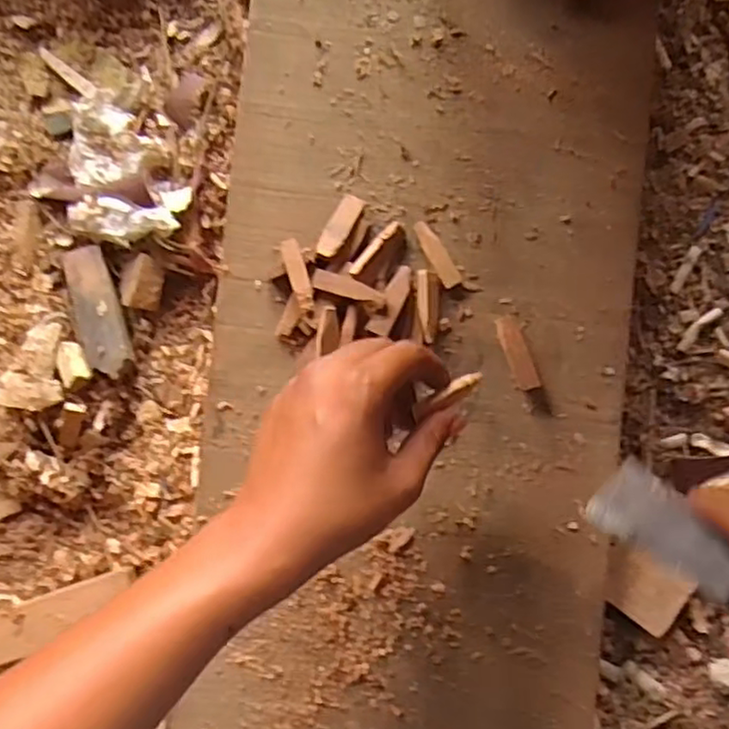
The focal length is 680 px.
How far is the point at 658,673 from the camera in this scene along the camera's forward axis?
486 millimetres

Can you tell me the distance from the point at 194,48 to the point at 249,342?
21.8cm

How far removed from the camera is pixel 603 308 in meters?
0.454

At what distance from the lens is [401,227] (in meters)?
0.448

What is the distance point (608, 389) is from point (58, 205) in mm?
401

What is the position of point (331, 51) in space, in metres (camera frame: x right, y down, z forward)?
(-0.022, -0.208, 0.451)

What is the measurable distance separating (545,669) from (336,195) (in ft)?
1.116

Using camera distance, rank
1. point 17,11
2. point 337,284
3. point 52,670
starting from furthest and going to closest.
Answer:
point 17,11
point 337,284
point 52,670

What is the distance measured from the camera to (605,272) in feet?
1.492

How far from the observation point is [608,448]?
17.68 inches

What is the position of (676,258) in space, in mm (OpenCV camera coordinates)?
(228, -77, 495)

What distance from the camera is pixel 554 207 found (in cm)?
45.5

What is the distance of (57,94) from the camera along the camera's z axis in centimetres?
48.6

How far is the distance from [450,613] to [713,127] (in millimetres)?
390

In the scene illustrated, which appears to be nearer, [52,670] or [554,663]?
[52,670]

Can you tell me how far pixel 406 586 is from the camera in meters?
0.445

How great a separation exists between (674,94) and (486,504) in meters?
0.322

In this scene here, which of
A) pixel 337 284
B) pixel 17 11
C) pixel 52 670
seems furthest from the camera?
pixel 17 11

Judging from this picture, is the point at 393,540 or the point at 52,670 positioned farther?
the point at 393,540

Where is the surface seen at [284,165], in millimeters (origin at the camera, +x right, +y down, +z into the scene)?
(-52, -131, 446)

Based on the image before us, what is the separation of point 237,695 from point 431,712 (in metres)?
0.126

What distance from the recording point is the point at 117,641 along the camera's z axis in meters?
0.280

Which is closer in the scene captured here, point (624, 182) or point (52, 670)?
point (52, 670)
